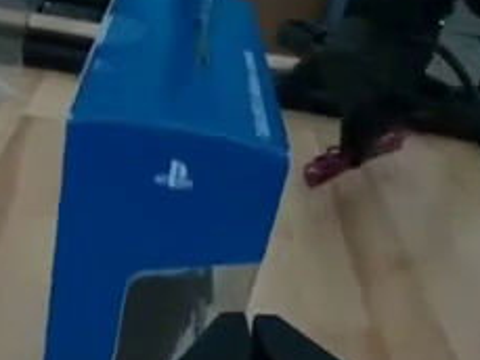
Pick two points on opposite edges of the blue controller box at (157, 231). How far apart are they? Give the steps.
Actual span ≈ 6.4 cm
Endpoints: (59, 222), (268, 243)
Apparent span = sqrt((268 - 59)^2 + (243 - 222)^2) = 210 px
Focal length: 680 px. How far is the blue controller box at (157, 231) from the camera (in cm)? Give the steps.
Distance = focal length * actual span / apparent span = 680 * 6.4 / 210 = 20.7 cm
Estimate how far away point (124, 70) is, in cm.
22.2
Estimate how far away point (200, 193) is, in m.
0.200
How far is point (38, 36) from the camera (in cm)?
73.8
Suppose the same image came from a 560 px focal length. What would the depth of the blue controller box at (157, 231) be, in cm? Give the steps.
Distance = focal length * actual span / apparent span = 560 * 6.4 / 210 = 17.1 cm
